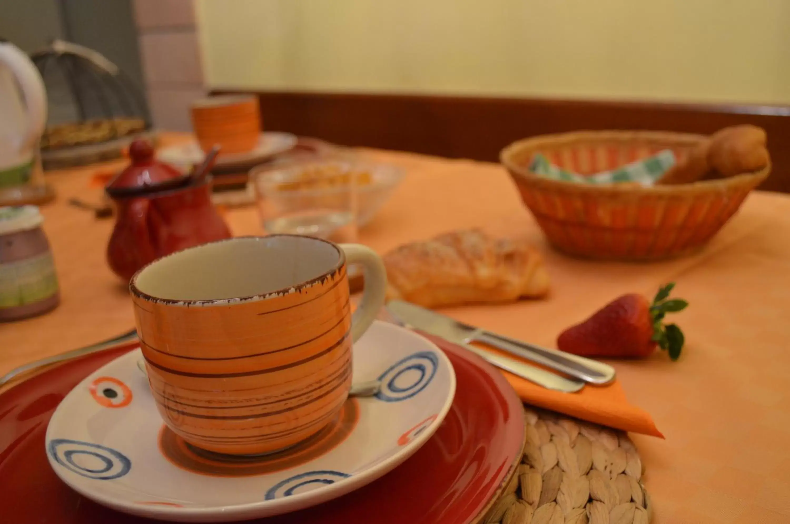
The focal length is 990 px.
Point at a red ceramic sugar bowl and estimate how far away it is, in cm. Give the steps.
Pixel: (158, 213)
Endpoints: (112, 269), (186, 176)
Apparent span = √((186 - 112)² + (269 - 176)²) = 119 px
Actual span ≈ 8.4 cm
Distance = focal length · actual span / apparent span = 990 · 8.4 / 119 = 69.9 cm
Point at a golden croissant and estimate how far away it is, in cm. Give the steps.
Pixel: (464, 270)
Endpoints: (387, 272), (545, 268)
Apparent span = √((545 - 387)² + (272 - 268)²) = 158 px
Actual span ≈ 10.7 cm
Distance = focal length · actual span / apparent span = 990 · 10.7 / 158 = 67.0 cm
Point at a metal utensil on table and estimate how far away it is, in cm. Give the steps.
Pixel: (502, 343)
Endpoints: (387, 306), (613, 378)
Apparent span = √((613 - 387)² + (378 - 306)²) = 237 px
Actual span ≈ 13.6 cm
Distance = focal length · actual span / apparent span = 990 · 13.6 / 237 = 56.8 cm
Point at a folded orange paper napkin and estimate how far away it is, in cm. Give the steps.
Pixel: (581, 403)
Endpoints: (420, 332), (660, 431)
Apparent span = √((660 - 420)² + (431 - 332)²) = 260 px
Actual span ≈ 13.2 cm
Distance = focal length · actual span / apparent span = 990 · 13.2 / 260 = 50.3 cm
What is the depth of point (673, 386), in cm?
54.8
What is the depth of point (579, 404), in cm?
50.4
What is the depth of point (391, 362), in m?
0.531
